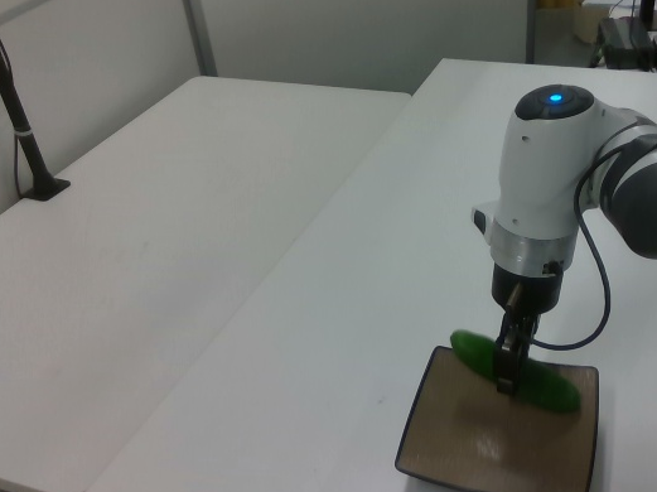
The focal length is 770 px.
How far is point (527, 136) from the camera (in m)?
0.707
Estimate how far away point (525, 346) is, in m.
0.855
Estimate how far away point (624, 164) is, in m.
0.712
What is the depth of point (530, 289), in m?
0.799
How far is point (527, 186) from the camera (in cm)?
72.7
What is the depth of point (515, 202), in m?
0.749
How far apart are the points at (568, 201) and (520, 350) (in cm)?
20.3
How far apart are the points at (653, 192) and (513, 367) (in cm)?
25.5
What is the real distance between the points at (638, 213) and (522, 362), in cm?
30.2
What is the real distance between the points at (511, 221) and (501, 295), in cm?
9.7
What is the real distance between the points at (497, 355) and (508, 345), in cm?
1.7
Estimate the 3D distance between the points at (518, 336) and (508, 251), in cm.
10.6
